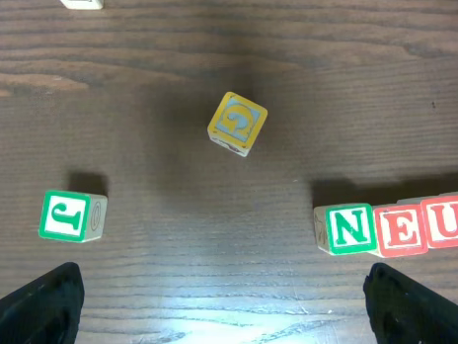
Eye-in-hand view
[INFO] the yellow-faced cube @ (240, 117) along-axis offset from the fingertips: 128 millimeters
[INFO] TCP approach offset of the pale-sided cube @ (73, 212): 98 millimeters
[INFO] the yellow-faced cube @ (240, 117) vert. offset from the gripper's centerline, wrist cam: 11 millimeters up
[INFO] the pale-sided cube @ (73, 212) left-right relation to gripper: left
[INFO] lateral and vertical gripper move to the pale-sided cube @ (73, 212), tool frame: 93 millimeters left; 41 millimeters down
